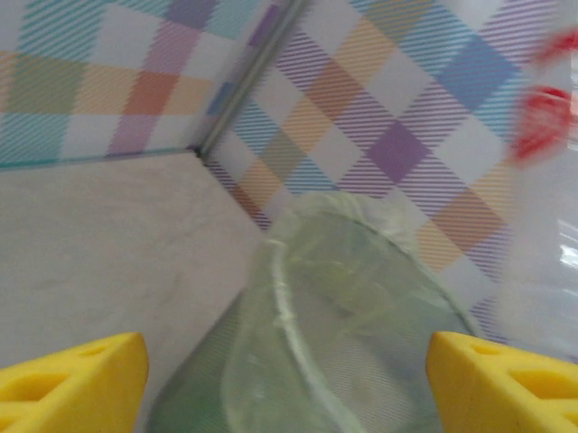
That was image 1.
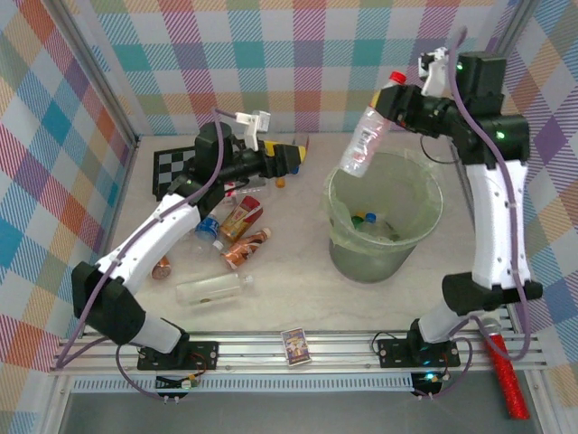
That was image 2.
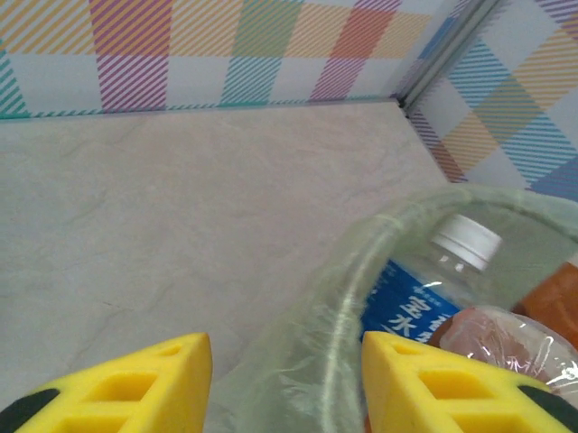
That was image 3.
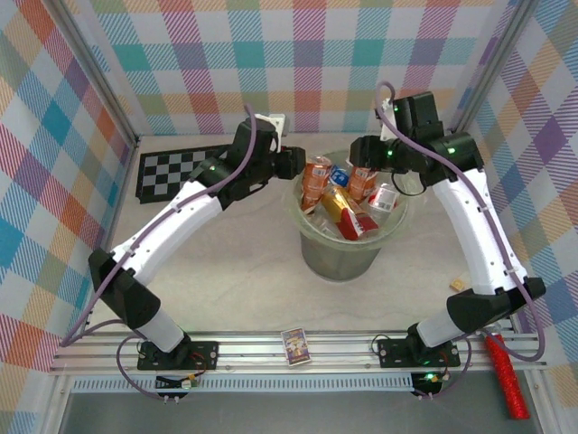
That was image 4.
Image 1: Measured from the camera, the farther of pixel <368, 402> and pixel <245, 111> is pixel <245, 111>.
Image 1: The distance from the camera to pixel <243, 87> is 75.7 cm.
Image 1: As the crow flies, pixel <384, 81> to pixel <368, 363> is 48.7 cm.
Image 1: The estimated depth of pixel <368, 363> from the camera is 42.8 cm.
